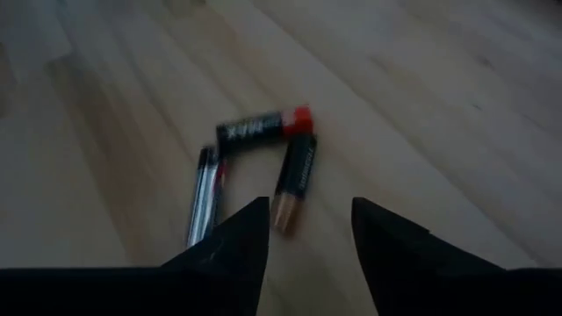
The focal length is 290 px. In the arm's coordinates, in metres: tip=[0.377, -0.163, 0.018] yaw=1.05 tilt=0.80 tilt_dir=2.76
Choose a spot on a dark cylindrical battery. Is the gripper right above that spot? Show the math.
Dark cylindrical battery: pixel (291, 183)
Going straight down, the gripper lands at: (314, 221)
Gap right in the image ≈ -0.009 m
Gap up in the image ≈ 0.016 m
Image right, in the arm's axes = (cos(yaw), sin(yaw)) = (cos(1.05), sin(1.05)) = (0.498, 0.867)
Image up, in the arm's axes = (-sin(yaw), cos(yaw)) = (-0.867, 0.498)
Move = gap right × image right + gap up × image up = -0.009 × (0.498, 0.867) + 0.016 × (-0.867, 0.498) = (-0.018, 0.000) m
Target = tip + move = (0.377, -0.163) + (-0.018, 0.000) = (0.359, -0.163) m
Distance to move = √((-0.018)² + 0.000²) = 0.018 m
Lined up (within 0.02 m)? 0.018 < 0.02, so yes
